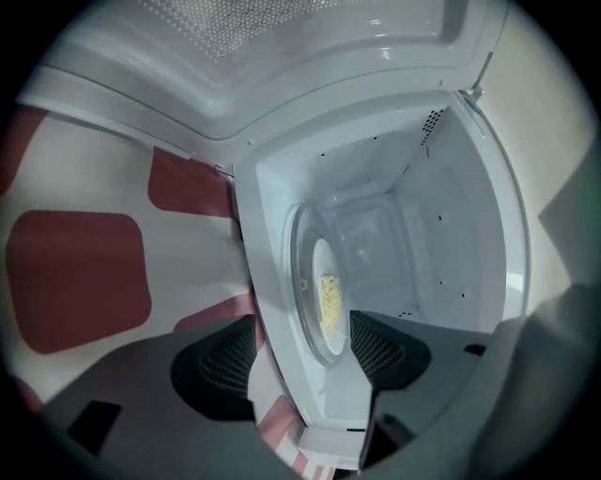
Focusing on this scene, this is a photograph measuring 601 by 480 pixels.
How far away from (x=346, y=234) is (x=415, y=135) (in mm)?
257

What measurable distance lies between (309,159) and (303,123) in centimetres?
4.7

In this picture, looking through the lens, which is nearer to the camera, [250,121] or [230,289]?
[250,121]

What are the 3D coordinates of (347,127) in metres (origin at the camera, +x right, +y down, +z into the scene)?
(0.035, -0.089, 0.088)

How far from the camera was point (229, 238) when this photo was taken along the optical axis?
125mm

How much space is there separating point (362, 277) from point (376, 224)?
0.431 feet

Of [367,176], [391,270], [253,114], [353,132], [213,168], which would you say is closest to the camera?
[253,114]

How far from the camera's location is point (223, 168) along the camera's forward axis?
0.111m

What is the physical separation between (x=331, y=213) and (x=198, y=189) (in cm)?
28.4

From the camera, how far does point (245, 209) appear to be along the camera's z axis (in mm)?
115

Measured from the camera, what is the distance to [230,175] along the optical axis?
120mm

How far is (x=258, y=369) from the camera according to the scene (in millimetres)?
105

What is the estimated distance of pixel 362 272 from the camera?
1.072ft

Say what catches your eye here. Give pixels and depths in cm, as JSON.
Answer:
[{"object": "plate", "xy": [322, 259], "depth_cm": 17.3}]

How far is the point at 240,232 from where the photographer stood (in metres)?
0.139

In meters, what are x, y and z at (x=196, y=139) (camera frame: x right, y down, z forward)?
(-0.074, -0.073, 0.072)

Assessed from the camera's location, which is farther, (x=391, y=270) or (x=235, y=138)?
(x=391, y=270)

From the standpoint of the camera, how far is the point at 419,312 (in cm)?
24.1
